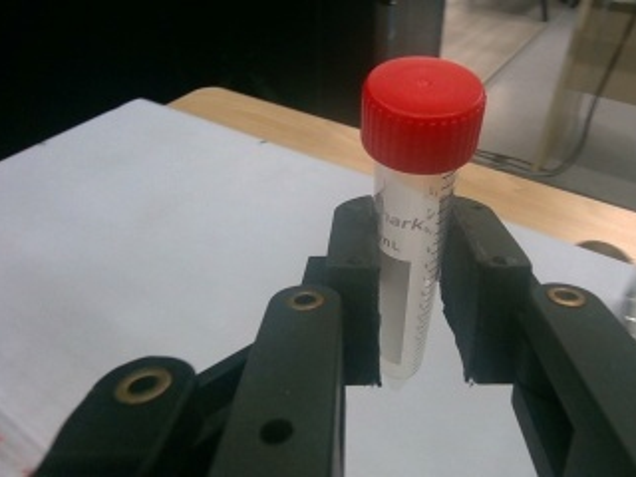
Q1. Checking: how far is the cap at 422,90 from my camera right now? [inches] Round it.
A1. About 3 in.

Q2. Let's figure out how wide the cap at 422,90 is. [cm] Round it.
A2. It's about 2 cm across.

